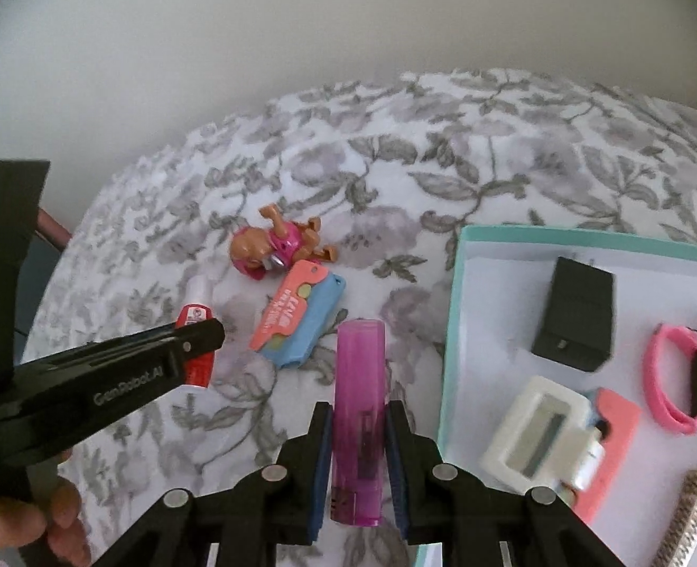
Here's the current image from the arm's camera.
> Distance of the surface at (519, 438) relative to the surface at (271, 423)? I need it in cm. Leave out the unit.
14.8
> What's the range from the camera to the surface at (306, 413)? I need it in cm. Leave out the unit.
18.6
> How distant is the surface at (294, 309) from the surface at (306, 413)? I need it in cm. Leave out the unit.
6.5
